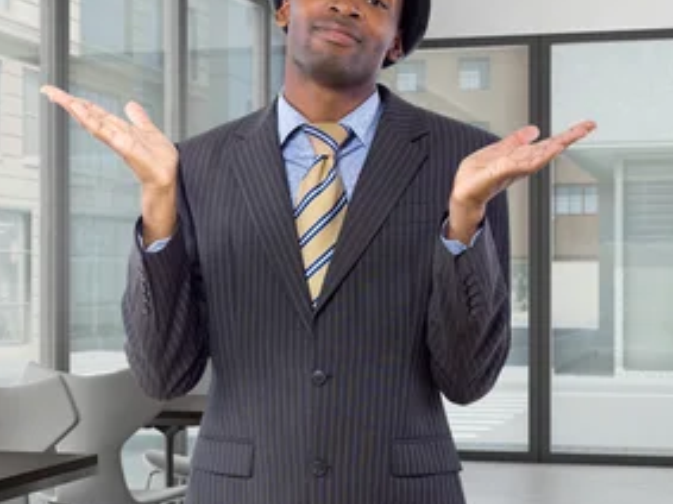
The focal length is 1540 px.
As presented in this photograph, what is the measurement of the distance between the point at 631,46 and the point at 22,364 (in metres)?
5.03

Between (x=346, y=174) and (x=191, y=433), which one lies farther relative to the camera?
(x=191, y=433)

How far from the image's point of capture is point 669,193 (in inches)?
369

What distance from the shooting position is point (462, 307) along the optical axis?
5.97 feet

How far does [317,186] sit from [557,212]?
7771 mm

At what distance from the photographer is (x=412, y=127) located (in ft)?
6.53

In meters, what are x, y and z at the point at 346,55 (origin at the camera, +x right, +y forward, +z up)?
(0.01, 1.88, 0.24)

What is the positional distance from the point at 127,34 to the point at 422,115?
4.75 meters

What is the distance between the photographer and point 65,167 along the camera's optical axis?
19.6 feet

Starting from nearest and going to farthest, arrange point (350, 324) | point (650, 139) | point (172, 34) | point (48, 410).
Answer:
point (350, 324) → point (48, 410) → point (172, 34) → point (650, 139)

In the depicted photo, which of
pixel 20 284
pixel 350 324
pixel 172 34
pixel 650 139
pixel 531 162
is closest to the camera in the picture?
pixel 531 162

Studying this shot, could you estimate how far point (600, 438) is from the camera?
31.2 feet

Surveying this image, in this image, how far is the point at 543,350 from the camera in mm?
9569

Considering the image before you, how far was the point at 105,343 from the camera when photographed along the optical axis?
6.54 meters

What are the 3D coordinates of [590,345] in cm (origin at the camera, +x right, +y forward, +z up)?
(156, 950, -58)

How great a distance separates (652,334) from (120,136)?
8015mm

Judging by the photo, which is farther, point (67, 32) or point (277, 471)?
point (67, 32)

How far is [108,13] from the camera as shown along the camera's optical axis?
642cm

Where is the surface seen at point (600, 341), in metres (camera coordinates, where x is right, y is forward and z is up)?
(1.62, 9.48, -0.55)

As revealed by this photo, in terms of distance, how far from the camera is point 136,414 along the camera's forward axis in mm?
4785

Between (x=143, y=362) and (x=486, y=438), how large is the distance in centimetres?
791

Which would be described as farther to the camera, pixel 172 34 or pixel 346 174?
pixel 172 34

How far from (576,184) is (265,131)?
7.75 metres
